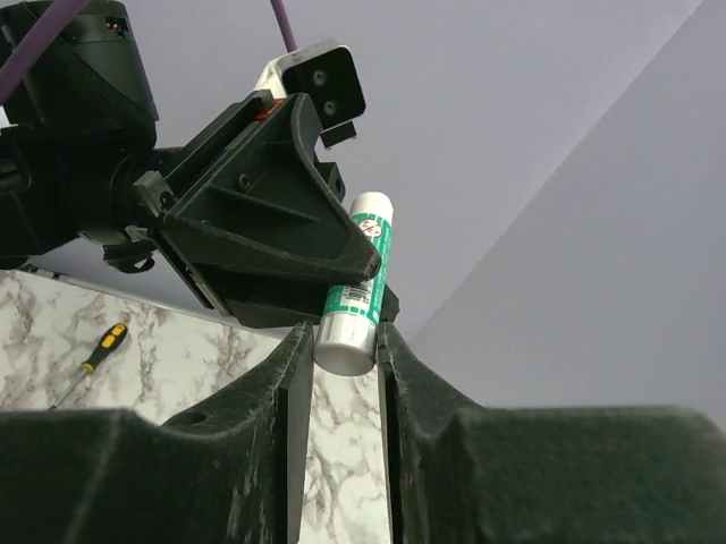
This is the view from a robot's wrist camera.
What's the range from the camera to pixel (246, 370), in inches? The range from the camera to pixel (246, 370) is 29.1 inches.
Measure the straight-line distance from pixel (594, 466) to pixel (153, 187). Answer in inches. The distance from pixel (594, 466) to pixel (153, 187) is 6.9 inches.
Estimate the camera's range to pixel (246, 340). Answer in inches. The distance from the camera to pixel (246, 340) is 31.0 inches.
